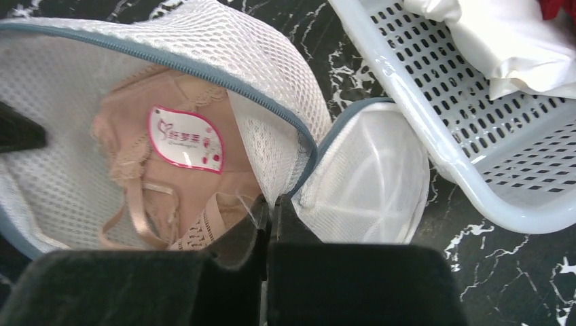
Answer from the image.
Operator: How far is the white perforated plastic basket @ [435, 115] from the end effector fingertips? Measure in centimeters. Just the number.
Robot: 11.1
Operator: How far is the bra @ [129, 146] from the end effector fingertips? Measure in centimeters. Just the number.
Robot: 10.4
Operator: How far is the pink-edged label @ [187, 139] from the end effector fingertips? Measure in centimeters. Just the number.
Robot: 7.4
